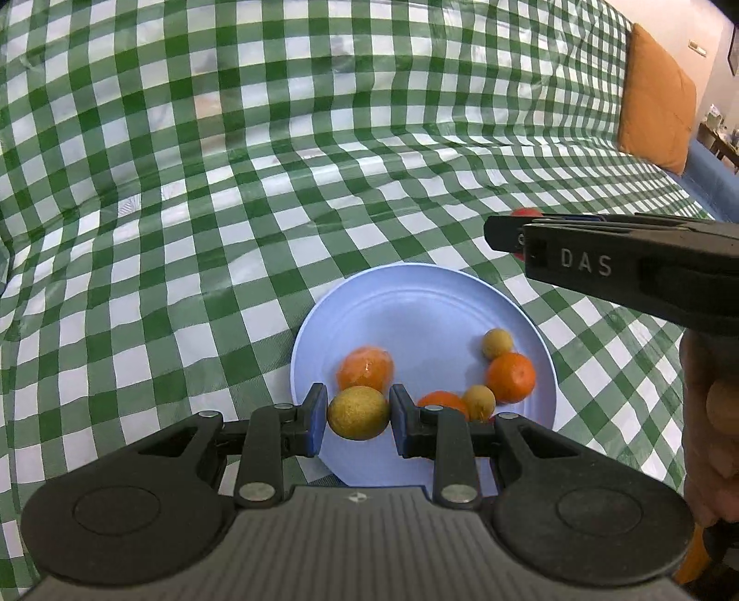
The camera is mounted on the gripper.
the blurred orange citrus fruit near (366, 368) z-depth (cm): 21.3
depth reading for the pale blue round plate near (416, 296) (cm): 28.2
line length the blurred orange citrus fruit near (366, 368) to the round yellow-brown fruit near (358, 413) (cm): 8.5
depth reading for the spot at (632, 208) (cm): 48.2
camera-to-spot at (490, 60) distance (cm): 43.6
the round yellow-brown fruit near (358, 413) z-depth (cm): 12.8
